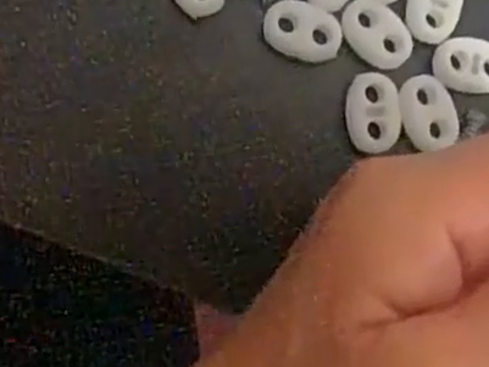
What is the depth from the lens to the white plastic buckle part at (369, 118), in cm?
22.1
